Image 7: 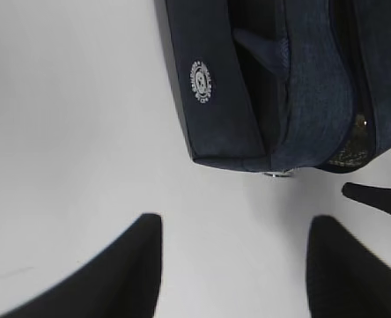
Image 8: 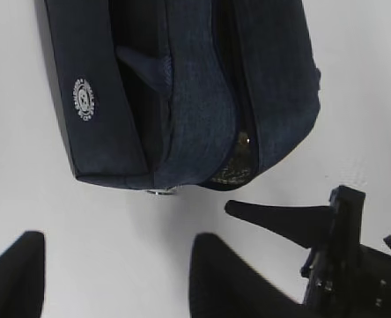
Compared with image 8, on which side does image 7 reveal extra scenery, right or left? left
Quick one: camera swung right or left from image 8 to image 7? left
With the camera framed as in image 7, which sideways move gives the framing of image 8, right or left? right
